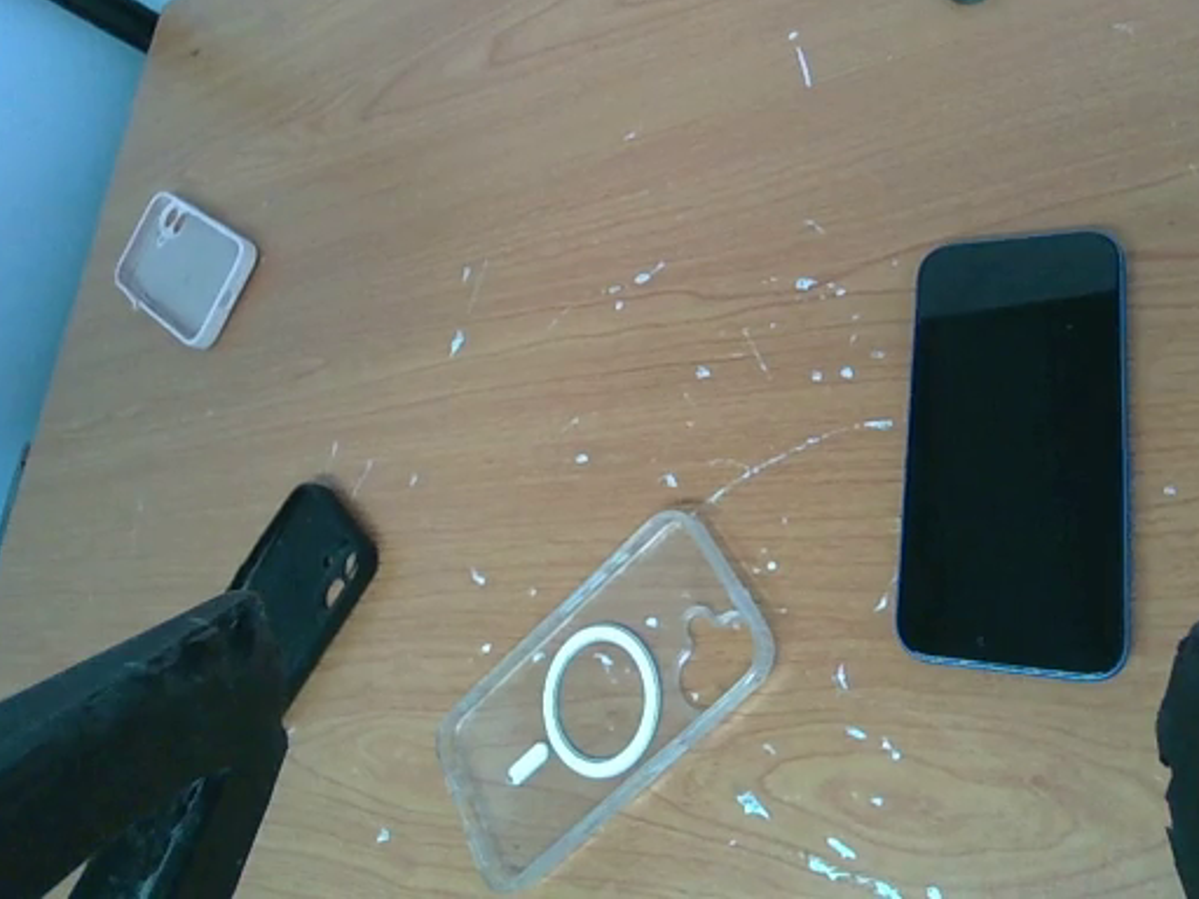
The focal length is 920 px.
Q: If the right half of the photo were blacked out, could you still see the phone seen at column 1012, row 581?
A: no
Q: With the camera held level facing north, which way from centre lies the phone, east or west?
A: east
